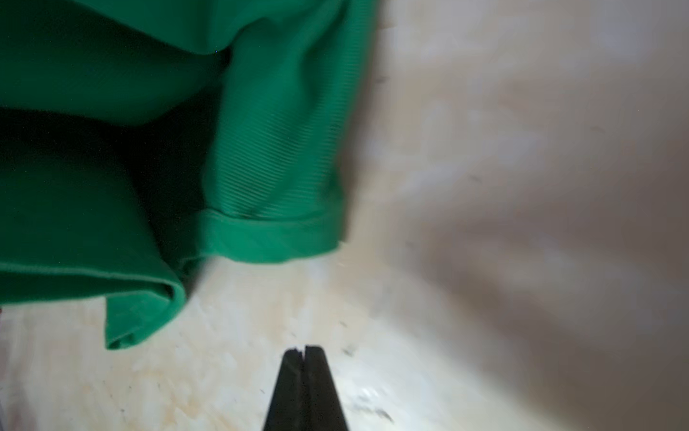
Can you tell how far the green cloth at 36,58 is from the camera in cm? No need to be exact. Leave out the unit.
10
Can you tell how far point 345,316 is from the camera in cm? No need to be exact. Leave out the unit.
15
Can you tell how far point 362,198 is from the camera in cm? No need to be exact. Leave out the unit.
15
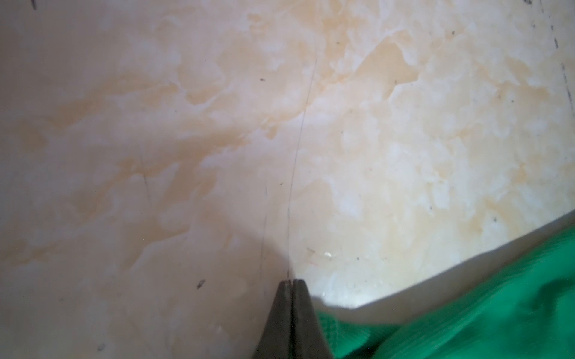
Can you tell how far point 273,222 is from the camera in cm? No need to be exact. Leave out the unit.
10
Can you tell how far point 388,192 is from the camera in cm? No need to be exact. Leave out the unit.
12
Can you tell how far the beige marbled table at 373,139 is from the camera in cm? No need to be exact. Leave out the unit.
12
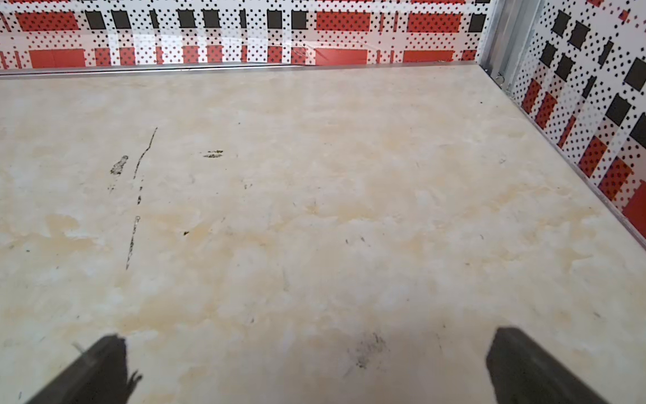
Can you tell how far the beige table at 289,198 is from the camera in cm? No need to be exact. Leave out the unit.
29
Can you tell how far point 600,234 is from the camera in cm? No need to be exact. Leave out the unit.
28
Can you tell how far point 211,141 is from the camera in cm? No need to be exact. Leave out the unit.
33
